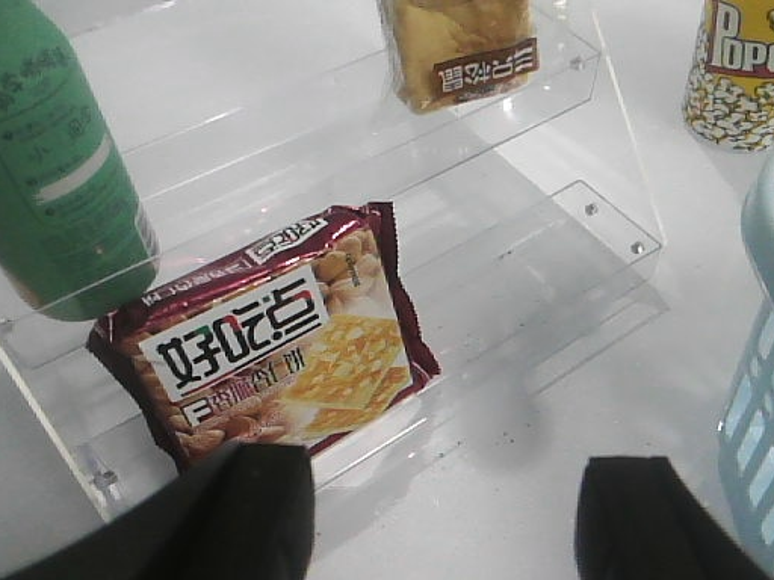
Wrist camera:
nearest pick (the popcorn cup, the maroon cracker packet) ... the maroon cracker packet
distance from camera to the green bottle ... 274 mm
the bread distance from viewpoint ... 395 mm
straight-line distance the bread at [455, 52] to the maroon cracker packet at [266, 355] ... 189 mm
object width the maroon cracker packet ... 136 mm
